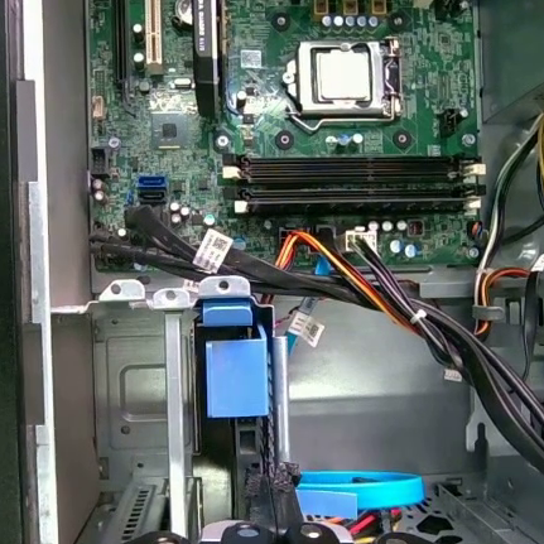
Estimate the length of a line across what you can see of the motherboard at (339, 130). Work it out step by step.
Physical size ≈ 24.2 cm
Edges: (91, 130), (476, 130)
Size in pixels = 476 - 91 = 385 px
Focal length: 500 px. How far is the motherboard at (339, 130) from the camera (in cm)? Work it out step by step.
Distance = focal length × physical size / size in pixels = 500 × 24.2 / 385 = 31.4 cm
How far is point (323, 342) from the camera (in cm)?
33.1
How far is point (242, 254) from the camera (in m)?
0.243
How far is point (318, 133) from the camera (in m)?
0.312
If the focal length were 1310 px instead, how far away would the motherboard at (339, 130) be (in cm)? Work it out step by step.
Distance = focal length × physical size / size in pixels = 1310 × 24.2 / 385 = 82.3 cm
